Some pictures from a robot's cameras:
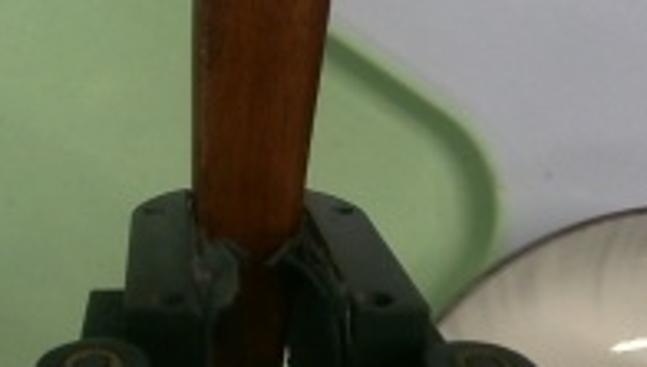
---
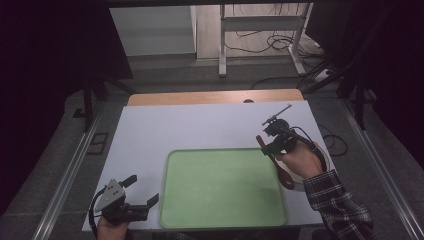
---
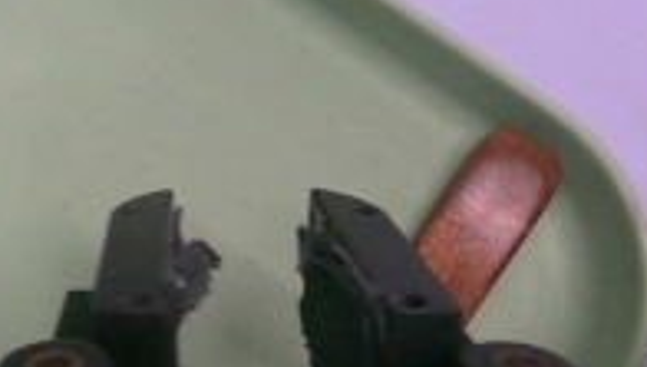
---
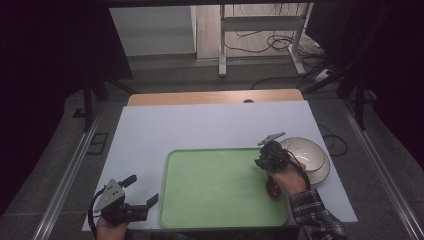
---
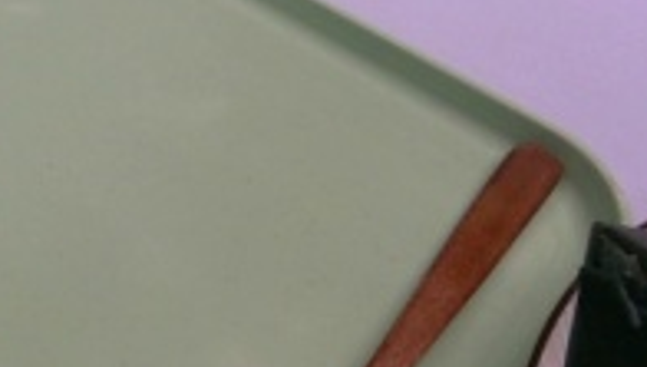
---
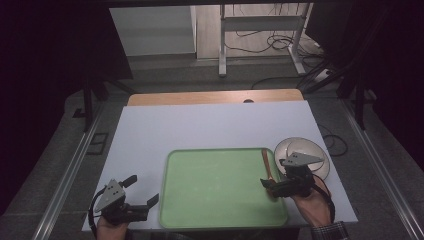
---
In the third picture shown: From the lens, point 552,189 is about 0.143 meters away.
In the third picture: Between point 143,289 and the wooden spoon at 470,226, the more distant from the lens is the wooden spoon at 470,226.
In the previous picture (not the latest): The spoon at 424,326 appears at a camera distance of 0.190 meters.
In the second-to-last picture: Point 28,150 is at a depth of 0.211 meters.
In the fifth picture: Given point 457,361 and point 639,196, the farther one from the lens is point 639,196.
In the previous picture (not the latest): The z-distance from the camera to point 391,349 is 0.184 meters.
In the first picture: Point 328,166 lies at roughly 0.219 meters from the camera.
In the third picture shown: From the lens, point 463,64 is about 0.144 meters away.
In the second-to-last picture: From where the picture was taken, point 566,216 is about 0.223 meters away.
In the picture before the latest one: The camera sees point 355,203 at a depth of 0.216 meters.
